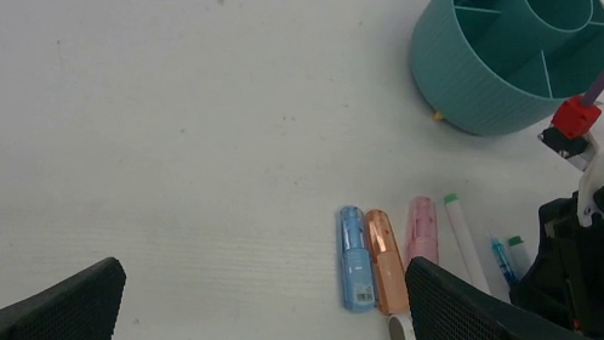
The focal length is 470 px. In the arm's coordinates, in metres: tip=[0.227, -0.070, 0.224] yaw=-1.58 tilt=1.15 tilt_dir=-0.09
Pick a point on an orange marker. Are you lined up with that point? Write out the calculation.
Orange marker: pixel (383, 262)
Spot straight below the gripper: (213, 329)
Offset right in the picture ~ 0.133 m
Offset up in the picture ~ 0.053 m
Picture right, in the arm's axes = (cos(yaw), sin(yaw)) = (cos(-1.58), sin(-1.58)) = (-0.009, -1.000)
Picture up, in the arm's axes = (-sin(yaw), cos(yaw)) = (1.000, -0.009)
Move = offset right * picture right + offset up * picture up = 0.133 * (-0.009, -1.000) + 0.053 * (1.000, -0.009) = (0.052, -0.133) m
Target = tip + move = (0.227, -0.070) + (0.052, -0.133) = (0.279, -0.203) m
Distance to move = sqrt(0.052**2 + (-0.133)**2) = 0.143 m
Lined up (within 0.02 m)? 0.143 >= 0.02, so no
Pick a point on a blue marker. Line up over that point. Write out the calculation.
Blue marker: pixel (353, 259)
Spot straight below the gripper: (213, 329)
Offset right in the picture ~ 0.106 m
Offset up in the picture ~ 0.055 m
Picture right, in the arm's axes = (cos(yaw), sin(yaw)) = (cos(-1.58), sin(-1.58)) = (-0.009, -1.000)
Picture up, in the arm's axes = (-sin(yaw), cos(yaw)) = (1.000, -0.009)
Move = offset right * picture right + offset up * picture up = 0.106 * (-0.009, -1.000) + 0.055 * (1.000, -0.009) = (0.054, -0.106) m
Target = tip + move = (0.227, -0.070) + (0.054, -0.106) = (0.281, -0.176) m
Distance to move = sqrt(0.054**2 + (-0.106)**2) = 0.119 m
Lined up before moving (within 0.02 m)? 0.119 >= 0.02, so no
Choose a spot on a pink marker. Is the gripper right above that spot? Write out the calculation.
Pink marker: pixel (423, 231)
Spot straight below the gripper: (213, 329)
Offset right in the picture ~ 0.171 m
Offset up in the picture ~ 0.082 m
Picture right, in the arm's axes = (cos(yaw), sin(yaw)) = (cos(-1.58), sin(-1.58)) = (-0.009, -1.000)
Picture up, in the arm's axes = (-sin(yaw), cos(yaw)) = (1.000, -0.009)
Move = offset right * picture right + offset up * picture up = 0.171 * (-0.009, -1.000) + 0.082 * (1.000, -0.009) = (0.080, -0.172) m
Target = tip + move = (0.227, -0.070) + (0.080, -0.172) = (0.307, -0.242) m
Distance to move = sqrt(0.080**2 + (-0.172)**2) = 0.190 m
Lined up (within 0.02 m)? 0.190 >= 0.02, so no
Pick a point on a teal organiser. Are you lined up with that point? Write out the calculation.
Teal organiser: pixel (485, 86)
Spot straight below the gripper: (213, 329)
Offset right in the picture ~ 0.194 m
Offset up in the picture ~ 0.179 m
Picture right, in the arm's axes = (cos(yaw), sin(yaw)) = (cos(-1.58), sin(-1.58)) = (-0.009, -1.000)
Picture up, in the arm's axes = (-sin(yaw), cos(yaw)) = (1.000, -0.009)
Move = offset right * picture right + offset up * picture up = 0.194 * (-0.009, -1.000) + 0.179 * (1.000, -0.009) = (0.177, -0.196) m
Target = tip + move = (0.227, -0.070) + (0.177, -0.196) = (0.404, -0.266) m
Distance to move = sqrt(0.177**2 + (-0.196)**2) = 0.264 m
Lined up (within 0.02 m)? 0.264 >= 0.02, so no
